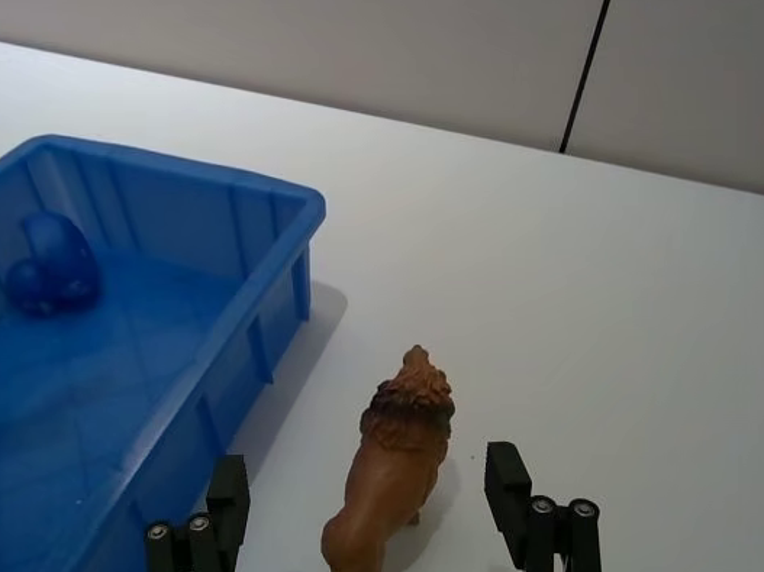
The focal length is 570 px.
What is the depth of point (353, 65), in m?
0.48
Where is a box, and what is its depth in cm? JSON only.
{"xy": [165, 167], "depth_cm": 29.7}
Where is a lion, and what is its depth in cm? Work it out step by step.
Location: (396, 453)
Endpoints: (355, 458), (434, 485)
Size in pixels = √((434 - 355)² + (485 - 458)²) = 83 px
True size ≈ 3.1 cm
Distance = focal length · true size / size in pixels = 570 · 3.1 / 83 = 21.3 cm
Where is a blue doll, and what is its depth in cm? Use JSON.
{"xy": [52, 264], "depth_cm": 30.0}
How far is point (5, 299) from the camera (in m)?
0.31
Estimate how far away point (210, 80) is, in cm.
53.6
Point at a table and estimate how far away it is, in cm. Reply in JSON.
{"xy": [613, 294], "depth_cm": 34.1}
